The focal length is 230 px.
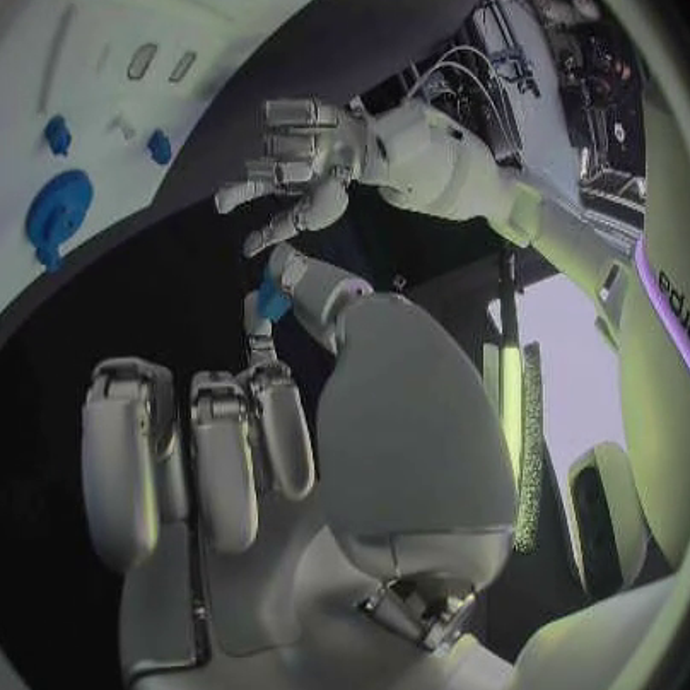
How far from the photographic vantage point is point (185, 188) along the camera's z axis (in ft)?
0.927

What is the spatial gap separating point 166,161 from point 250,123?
0.175 meters

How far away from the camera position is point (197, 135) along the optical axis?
18.8 cm

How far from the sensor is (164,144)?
0.133 metres

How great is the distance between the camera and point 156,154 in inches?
5.22

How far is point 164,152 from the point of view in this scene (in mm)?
136

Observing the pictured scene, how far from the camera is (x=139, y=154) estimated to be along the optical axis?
0.128m

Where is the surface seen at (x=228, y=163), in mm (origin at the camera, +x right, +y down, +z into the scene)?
(-205, -270, 335)

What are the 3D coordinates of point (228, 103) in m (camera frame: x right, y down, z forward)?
(-0.120, -0.216, 0.177)

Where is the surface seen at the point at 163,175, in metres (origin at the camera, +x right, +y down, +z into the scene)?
(-0.215, -0.170, 0.193)

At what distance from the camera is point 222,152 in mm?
282

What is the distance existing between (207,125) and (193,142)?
0.084 ft

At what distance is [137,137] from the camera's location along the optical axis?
109mm

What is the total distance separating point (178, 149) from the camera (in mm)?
177
